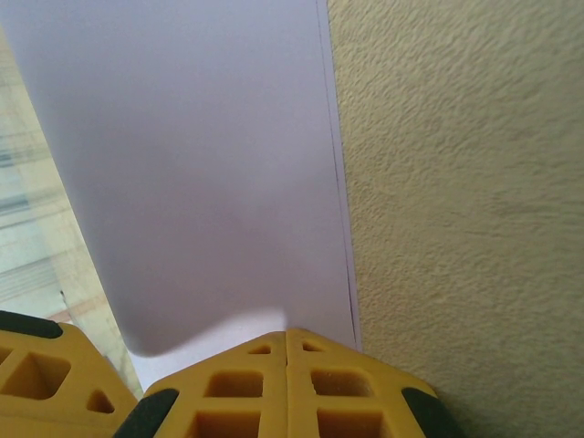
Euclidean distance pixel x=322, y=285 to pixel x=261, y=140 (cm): 3.2
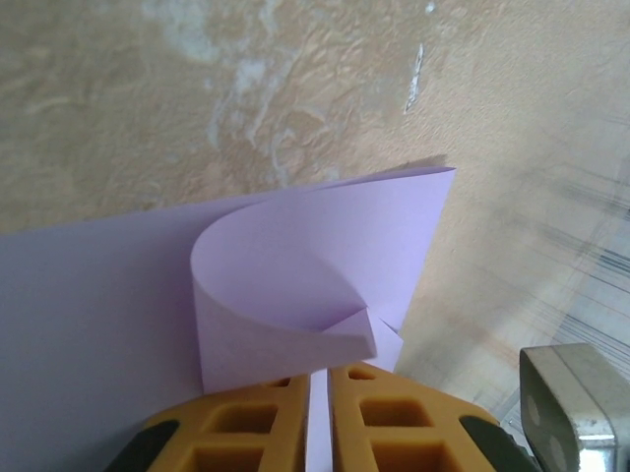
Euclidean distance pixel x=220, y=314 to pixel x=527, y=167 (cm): 12.7
